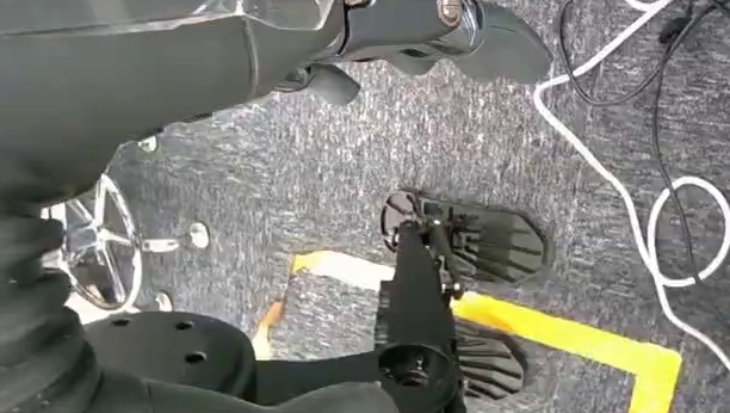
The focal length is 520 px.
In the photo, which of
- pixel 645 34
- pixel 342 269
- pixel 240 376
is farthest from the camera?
pixel 342 269

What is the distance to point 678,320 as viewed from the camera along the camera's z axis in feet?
1.96

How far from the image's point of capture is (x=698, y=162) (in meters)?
0.55

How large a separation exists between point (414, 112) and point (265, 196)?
0.34 m

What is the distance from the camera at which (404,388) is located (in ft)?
1.05

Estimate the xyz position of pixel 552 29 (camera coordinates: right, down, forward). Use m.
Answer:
(0.228, -0.215, 0.607)

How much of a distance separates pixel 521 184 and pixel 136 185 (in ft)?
2.66

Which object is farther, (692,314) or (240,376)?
(692,314)

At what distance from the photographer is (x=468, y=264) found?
71.4 cm

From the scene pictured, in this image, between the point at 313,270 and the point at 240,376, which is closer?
the point at 240,376

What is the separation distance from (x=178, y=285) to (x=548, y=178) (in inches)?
32.02

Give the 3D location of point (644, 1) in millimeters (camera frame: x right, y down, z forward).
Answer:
(310, -228, 544)

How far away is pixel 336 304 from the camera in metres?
0.90

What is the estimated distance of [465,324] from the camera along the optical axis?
2.474ft

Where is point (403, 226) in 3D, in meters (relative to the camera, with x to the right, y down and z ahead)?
(0.053, 0.026, 0.686)

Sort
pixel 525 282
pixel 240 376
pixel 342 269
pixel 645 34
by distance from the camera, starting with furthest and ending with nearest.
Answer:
1. pixel 342 269
2. pixel 525 282
3. pixel 645 34
4. pixel 240 376

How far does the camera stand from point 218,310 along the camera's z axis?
1080mm

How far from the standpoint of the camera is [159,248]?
104.6cm

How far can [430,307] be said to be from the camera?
43.2cm

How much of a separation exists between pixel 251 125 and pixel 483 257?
0.47 metres

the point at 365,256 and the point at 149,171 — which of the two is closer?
the point at 365,256

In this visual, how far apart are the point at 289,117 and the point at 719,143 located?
61.5cm

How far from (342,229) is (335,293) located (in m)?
0.12
